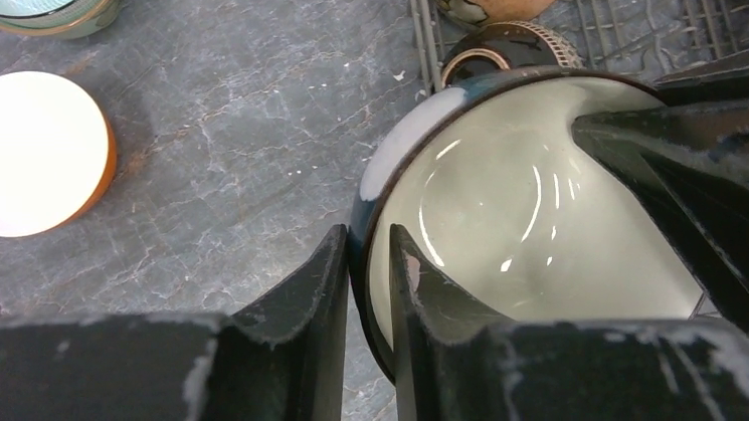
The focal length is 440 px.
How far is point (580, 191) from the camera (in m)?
0.158
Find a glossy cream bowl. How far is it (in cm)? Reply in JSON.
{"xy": [28, 145], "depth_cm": 30.1}
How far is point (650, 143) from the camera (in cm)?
11.1
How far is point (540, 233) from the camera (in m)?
0.165
